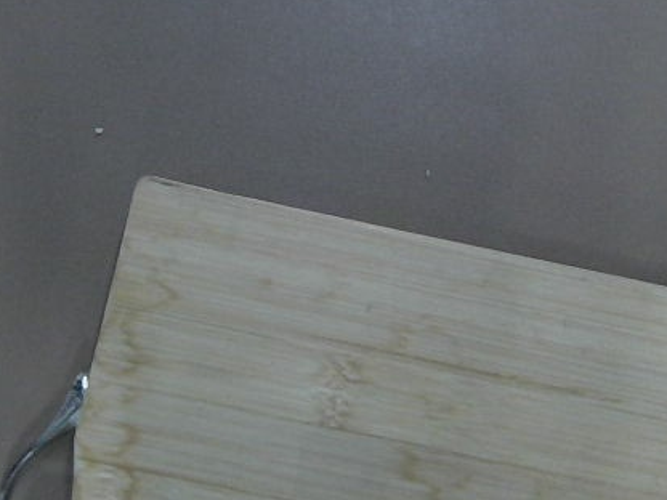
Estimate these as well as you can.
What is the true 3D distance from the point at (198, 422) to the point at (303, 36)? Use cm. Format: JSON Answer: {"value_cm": 13.5}
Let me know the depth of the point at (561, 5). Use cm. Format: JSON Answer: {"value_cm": 27.3}
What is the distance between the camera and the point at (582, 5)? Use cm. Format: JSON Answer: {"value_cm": 27.4}
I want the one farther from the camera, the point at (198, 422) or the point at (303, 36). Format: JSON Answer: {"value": "point at (303, 36)"}
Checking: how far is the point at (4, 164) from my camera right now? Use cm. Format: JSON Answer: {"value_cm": 23.8}
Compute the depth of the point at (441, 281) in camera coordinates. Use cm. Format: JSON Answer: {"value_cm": 23.4}
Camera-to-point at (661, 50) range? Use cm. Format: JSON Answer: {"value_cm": 27.5}
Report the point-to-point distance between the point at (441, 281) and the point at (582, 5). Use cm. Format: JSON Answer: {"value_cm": 12.1}
